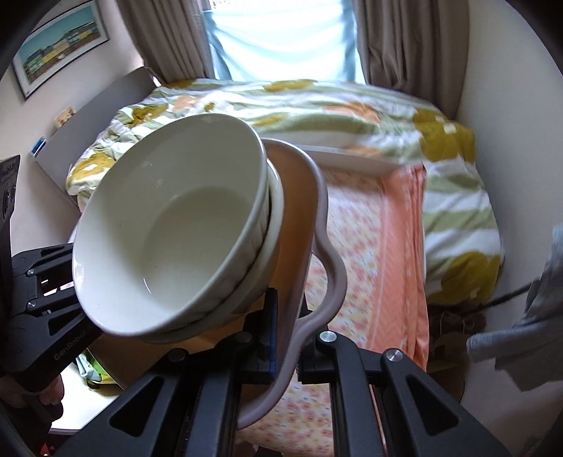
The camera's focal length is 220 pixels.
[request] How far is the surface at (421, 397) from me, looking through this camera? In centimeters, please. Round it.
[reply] approx. 4 cm
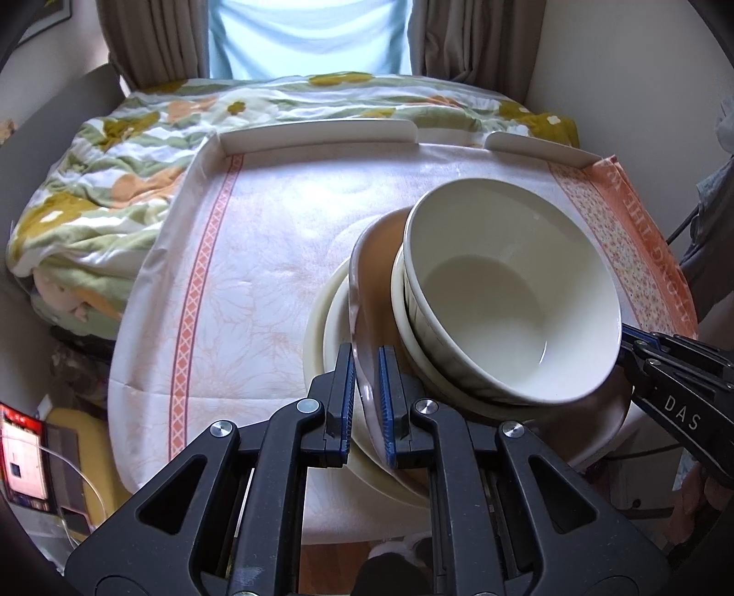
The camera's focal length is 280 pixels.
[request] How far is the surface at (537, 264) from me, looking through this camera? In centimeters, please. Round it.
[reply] approx. 14 cm
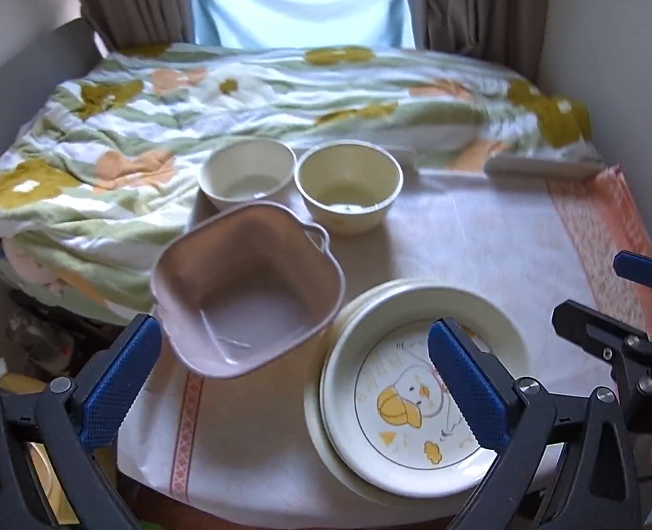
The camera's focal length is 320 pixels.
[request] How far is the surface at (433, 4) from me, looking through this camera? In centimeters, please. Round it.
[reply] approx. 98 cm
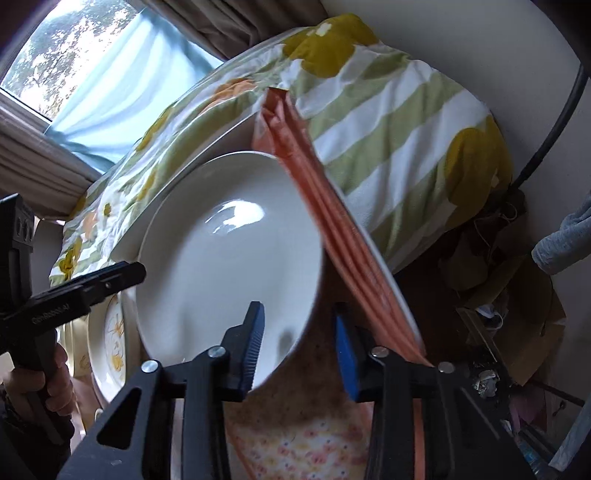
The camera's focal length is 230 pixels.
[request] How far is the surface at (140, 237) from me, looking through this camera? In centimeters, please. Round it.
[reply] approx. 21 cm
